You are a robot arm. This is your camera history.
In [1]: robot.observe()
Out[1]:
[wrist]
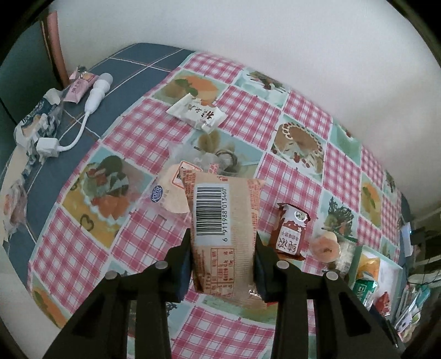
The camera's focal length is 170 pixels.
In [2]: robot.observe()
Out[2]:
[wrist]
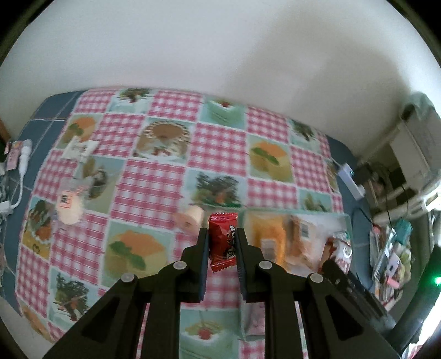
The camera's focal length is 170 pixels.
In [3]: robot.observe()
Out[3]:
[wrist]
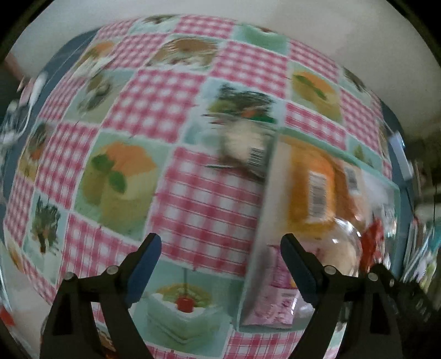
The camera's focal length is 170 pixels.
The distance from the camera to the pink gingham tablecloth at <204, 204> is 18.1 cm.
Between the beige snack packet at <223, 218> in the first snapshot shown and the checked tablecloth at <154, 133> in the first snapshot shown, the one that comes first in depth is the beige snack packet.
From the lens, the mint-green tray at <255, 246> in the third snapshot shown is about 15.2 cm away.
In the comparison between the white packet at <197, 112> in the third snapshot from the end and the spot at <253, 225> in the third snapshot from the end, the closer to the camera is the spot at <253, 225> in the third snapshot from the end.
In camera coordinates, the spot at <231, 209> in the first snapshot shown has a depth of 10.1 cm.
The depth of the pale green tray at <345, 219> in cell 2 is 33.9 cm.
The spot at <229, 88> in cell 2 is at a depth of 40.3 cm.
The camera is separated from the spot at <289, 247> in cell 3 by 9.5 cm.
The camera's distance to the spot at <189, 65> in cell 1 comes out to 31.4 cm.
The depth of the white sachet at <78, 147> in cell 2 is 26.5 cm.
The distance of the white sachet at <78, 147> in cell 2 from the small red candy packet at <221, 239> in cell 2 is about 36.7 cm.
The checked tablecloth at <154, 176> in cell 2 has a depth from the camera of 30.1 cm.
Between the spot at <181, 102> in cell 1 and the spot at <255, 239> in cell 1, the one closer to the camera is the spot at <255, 239> in cell 1.
